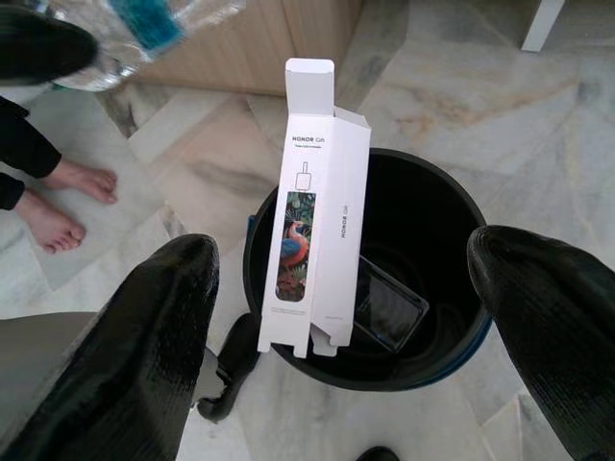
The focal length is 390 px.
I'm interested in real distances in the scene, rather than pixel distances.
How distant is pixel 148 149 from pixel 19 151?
0.26 m

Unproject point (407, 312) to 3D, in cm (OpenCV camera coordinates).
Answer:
(18.4, 15.9, 68.7)

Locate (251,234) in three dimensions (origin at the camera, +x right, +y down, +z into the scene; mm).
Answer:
(-69, 15, 507)

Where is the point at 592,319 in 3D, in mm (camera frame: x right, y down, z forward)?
(46, 16, 62)

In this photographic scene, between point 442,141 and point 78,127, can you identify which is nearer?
point 442,141

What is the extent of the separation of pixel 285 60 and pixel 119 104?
0.53 metres

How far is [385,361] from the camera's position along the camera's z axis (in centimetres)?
64.4

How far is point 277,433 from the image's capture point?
2.195 feet

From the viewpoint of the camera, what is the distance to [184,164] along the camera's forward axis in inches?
35.66

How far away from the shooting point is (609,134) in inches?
29.31

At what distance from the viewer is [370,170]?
1.783 ft

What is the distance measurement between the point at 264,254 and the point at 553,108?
67.4 centimetres

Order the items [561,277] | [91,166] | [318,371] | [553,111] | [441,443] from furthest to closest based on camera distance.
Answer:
[91,166], [553,111], [441,443], [318,371], [561,277]

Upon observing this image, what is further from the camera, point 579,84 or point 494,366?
point 579,84

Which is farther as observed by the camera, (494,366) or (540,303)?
(494,366)

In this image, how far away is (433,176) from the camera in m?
0.50

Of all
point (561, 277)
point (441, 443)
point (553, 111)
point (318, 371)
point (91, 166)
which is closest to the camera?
point (561, 277)

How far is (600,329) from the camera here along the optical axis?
61 millimetres

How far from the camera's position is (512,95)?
814 mm

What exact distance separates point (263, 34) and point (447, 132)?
41.9 cm

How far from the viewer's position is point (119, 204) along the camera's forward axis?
2.974 feet

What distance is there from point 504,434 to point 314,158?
534 millimetres

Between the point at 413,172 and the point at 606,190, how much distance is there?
45.5 cm
